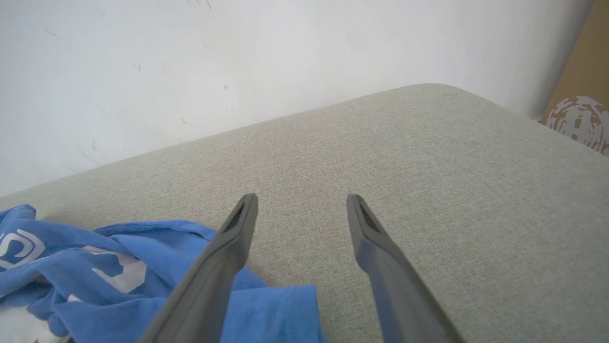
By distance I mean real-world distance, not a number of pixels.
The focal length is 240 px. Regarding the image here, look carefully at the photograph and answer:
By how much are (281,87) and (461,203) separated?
0.440 meters

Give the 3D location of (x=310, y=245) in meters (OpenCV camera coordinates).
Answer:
(0.007, 0.061, 0.196)

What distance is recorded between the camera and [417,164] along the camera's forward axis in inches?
9.92

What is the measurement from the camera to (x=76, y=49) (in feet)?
1.395

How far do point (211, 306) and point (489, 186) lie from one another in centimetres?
25.2

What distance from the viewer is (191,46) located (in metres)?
0.459

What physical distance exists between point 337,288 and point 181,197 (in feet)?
0.663

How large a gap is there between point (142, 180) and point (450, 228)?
1.215ft

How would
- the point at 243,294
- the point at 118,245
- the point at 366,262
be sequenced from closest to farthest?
the point at 366,262, the point at 243,294, the point at 118,245

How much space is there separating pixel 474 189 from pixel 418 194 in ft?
0.169

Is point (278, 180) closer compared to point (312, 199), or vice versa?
point (312, 199)

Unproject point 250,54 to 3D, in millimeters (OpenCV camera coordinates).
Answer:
(-106, -243, 484)

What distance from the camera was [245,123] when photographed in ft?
1.886

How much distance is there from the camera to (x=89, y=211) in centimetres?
28.4

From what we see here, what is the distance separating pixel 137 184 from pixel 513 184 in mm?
436

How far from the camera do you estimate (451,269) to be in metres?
0.166

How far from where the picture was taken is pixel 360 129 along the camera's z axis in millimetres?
328

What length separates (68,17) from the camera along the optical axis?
39.4 cm

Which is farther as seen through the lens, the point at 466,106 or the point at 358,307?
the point at 466,106

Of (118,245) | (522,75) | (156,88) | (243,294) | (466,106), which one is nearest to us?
(243,294)

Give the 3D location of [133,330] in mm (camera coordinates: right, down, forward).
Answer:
(-96, 91, 131)

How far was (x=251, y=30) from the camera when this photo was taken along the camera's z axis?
0.459 m

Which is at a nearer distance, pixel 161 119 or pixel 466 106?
pixel 466 106
